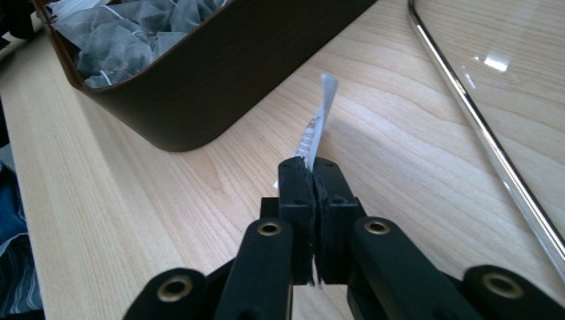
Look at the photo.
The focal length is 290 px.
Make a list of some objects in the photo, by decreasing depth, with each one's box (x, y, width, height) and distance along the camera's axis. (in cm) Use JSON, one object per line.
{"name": "dark brown box", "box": [33, 0, 343, 151], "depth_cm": 15.7}
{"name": "silver metal rod", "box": [408, 0, 157, 281], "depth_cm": 11.5}

